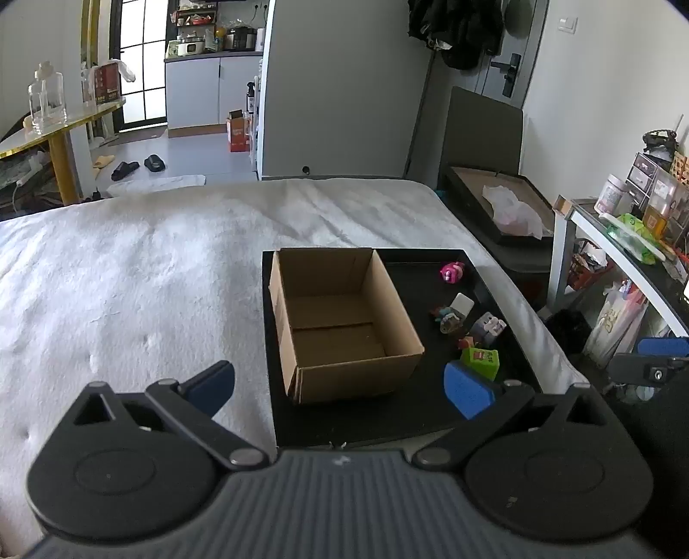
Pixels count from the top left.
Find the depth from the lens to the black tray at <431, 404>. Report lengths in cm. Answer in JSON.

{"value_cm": 41.0}

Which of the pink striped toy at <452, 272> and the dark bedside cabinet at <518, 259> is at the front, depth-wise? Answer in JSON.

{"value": "pink striped toy"}

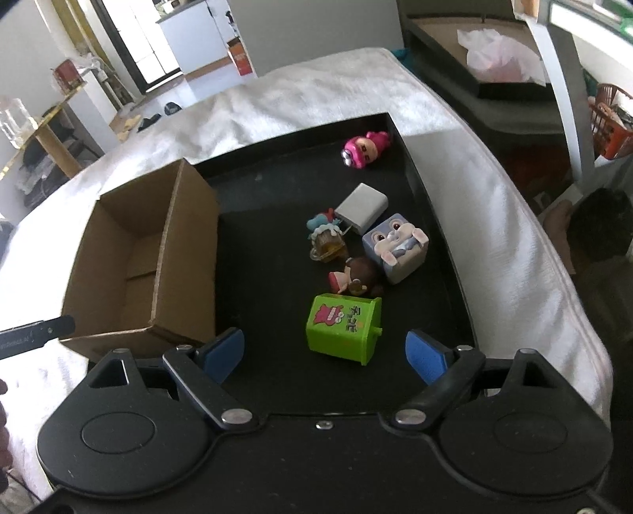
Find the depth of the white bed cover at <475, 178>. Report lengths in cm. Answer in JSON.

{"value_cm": 29.9}

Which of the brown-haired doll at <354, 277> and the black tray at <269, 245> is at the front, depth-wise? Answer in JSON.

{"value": "brown-haired doll"}

